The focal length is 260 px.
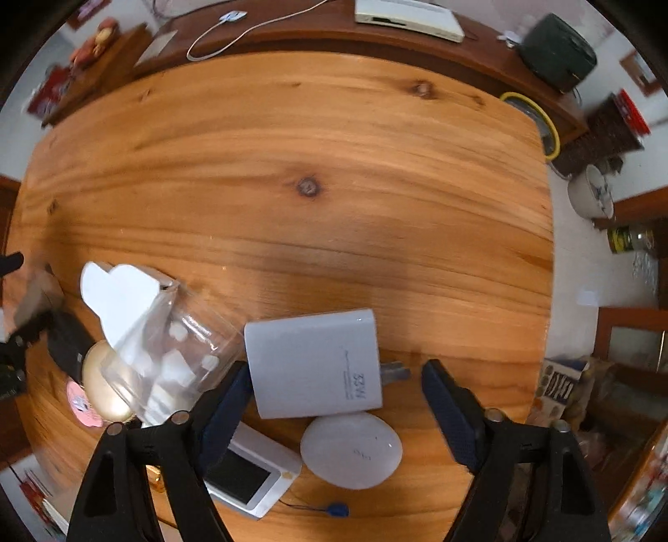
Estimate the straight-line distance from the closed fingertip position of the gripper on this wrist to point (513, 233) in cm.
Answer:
13.1

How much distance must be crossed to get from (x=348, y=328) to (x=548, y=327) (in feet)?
0.47

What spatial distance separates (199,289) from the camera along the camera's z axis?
12.3 centimetres

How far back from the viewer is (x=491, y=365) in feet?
0.42

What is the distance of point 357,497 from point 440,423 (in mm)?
91

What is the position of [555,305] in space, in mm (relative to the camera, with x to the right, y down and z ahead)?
(151, 8, 132)

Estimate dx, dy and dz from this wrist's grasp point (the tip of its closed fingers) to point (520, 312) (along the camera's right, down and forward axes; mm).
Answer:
(112, -25, 1)

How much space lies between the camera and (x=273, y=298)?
12.5 centimetres

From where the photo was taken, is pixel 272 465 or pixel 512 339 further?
pixel 512 339

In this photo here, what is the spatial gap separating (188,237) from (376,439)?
143 mm

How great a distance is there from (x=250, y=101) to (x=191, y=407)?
178 mm

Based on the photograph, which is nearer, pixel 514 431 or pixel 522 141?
pixel 514 431

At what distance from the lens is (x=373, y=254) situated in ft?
0.42

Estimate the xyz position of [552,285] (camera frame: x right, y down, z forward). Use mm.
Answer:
(147, -7, 132)

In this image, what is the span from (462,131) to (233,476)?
0.797ft

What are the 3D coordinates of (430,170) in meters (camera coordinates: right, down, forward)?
(0.052, -0.071, 0.128)

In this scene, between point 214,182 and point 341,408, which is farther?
point 214,182

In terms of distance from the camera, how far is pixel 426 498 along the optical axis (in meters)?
0.13

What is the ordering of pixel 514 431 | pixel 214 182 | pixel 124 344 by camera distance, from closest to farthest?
pixel 514 431, pixel 124 344, pixel 214 182

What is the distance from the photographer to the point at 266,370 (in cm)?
9.9

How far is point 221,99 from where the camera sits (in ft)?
0.40

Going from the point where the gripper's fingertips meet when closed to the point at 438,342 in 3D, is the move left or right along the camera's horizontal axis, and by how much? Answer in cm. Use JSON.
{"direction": "right", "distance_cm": 5.2}

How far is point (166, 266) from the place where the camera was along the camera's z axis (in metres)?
0.12

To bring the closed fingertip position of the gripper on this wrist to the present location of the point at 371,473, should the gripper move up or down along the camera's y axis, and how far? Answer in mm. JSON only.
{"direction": "down", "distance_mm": 54}

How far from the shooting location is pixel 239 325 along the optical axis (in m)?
0.12

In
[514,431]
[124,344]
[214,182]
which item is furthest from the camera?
[214,182]

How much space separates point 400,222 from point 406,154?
4.2 centimetres
